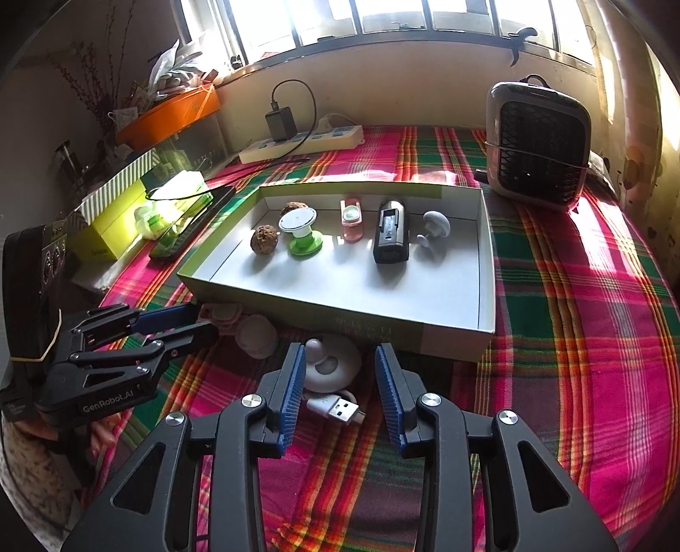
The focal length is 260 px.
Give the depth of the round white gadget near [332, 367] relative to the camera.
5.3 inches.
Does the point at [439, 358] appear deeper in the image than the point at [298, 134]? Answer yes or no.
No.
How far does the round white gadget near [332, 367] sit from the point at [298, 134]?
19.4 inches.
Does the camera see the point at [273, 429] at a greater distance than the point at [308, 62]? Answer yes or no.
No.
Estimate the camera's range to the point at [311, 60].
15.8 inches.
Check: the point at [205, 162] nearer than 35 inches to camera? Answer yes or no.
Yes.
